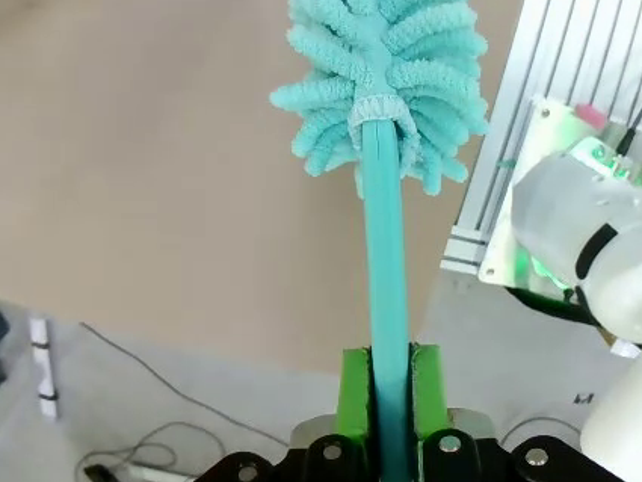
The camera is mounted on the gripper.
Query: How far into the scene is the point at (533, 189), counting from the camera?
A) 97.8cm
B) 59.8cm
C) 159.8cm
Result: B
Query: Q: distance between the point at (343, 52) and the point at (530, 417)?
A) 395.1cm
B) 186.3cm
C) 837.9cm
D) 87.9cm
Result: B
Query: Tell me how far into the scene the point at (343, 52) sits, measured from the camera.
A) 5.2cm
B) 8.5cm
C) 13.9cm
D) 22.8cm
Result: C
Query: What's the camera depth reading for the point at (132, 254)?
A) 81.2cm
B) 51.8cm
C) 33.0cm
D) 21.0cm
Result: B
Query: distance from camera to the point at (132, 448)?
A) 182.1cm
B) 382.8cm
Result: A
